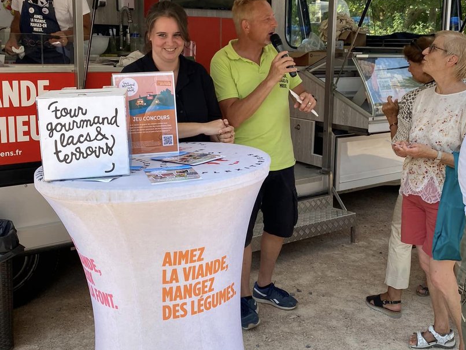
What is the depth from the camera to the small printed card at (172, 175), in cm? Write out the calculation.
Opposite edges: (147, 176), (197, 171)
Actual size parallel to the image plane ≈ 17.0 cm
Size in the image = √((197 − 147)² + (176 − 171)²) = 50 px
Focal length ≈ 530 px
Distance = focal length × actual size ÷ size in the image = 530 × 17.0 ÷ 50 = 180.2 cm
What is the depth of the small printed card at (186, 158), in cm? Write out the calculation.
Opposite edges: (155, 160), (219, 154)
Actual size parallel to the image plane ≈ 25.2 cm
Size in the image = √((219 − 155)² + (160 − 154)²) = 64 px
Distance = focal length × actual size ÷ size in the image = 530 × 25.2 ÷ 64 = 208.7 cm
